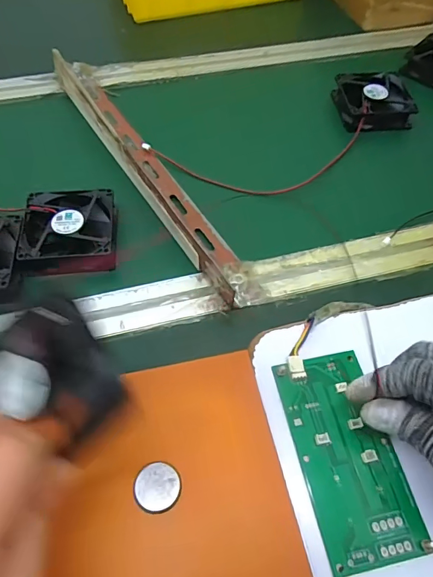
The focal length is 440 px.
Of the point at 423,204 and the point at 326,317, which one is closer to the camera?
the point at 326,317

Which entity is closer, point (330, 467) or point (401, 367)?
point (401, 367)

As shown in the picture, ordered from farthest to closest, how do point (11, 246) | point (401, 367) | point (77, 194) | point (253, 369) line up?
1. point (77, 194)
2. point (11, 246)
3. point (253, 369)
4. point (401, 367)

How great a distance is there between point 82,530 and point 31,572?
7.4 centimetres

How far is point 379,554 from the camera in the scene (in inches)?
10.37

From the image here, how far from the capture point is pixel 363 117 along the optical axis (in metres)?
0.495

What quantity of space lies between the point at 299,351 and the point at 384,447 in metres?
0.086

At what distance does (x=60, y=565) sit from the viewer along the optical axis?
0.780ft

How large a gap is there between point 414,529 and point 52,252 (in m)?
0.339

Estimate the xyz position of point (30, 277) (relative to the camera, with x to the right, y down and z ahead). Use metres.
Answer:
(-0.165, -0.009, 0.388)

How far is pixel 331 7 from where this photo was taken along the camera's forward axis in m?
0.711

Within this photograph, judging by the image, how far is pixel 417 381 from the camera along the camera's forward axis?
0.819 ft

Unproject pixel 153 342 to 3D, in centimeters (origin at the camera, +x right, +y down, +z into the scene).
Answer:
(-5.1, 4.4, 35.4)

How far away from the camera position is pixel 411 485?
284mm

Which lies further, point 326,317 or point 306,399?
point 326,317

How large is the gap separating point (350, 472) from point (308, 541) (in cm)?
5.1

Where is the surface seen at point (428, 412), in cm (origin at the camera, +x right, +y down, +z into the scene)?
(12.6, 7.4, 25.9)

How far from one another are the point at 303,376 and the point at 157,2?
0.558m

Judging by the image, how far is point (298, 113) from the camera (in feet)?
1.861

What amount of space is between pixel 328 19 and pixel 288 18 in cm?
6.6

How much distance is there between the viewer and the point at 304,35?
2.442 feet

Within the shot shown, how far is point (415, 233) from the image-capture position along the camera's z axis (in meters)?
0.422

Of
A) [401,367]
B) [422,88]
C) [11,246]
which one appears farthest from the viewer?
[422,88]
